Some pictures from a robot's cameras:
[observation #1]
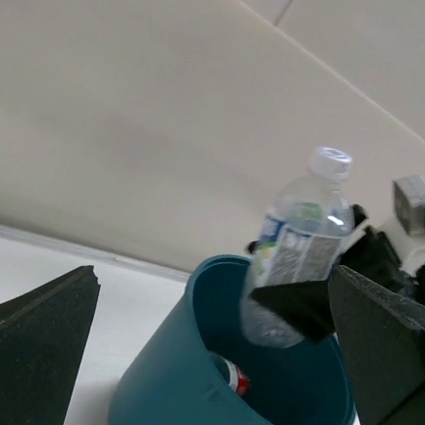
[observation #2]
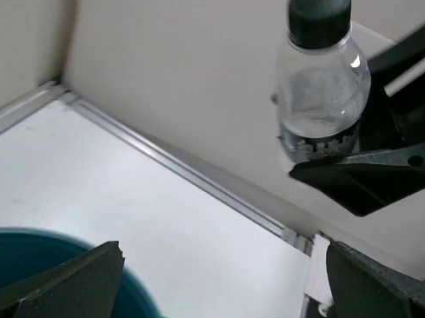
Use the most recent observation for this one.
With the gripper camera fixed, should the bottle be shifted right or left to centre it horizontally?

left

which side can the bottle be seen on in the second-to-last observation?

right

